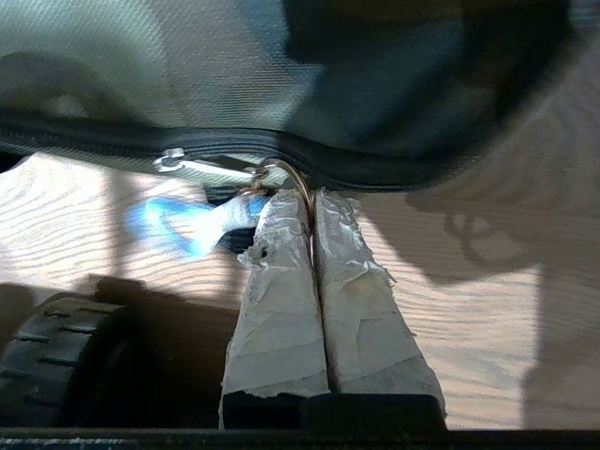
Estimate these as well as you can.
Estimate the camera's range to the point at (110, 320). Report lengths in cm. 30.6 cm.
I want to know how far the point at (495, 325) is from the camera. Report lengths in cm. 35.6 cm.
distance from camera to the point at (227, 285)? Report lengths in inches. 14.0 in.
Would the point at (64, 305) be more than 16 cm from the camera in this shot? Yes.
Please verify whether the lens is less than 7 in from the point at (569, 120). No.
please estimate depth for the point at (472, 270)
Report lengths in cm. 33.4 cm.
